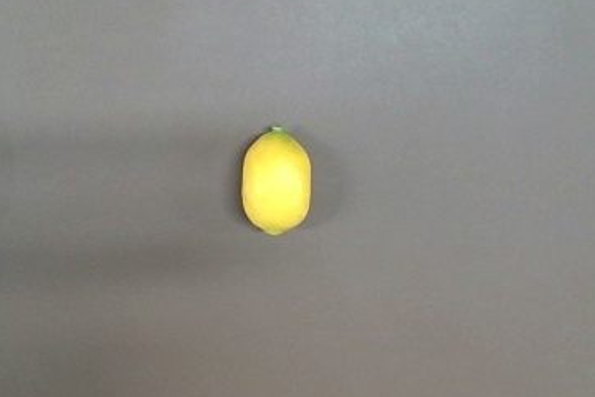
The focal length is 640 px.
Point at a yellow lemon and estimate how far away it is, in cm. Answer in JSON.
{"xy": [275, 191], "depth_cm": 52.6}
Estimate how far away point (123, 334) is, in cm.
62.1
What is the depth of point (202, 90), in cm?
56.5
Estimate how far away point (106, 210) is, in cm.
59.0
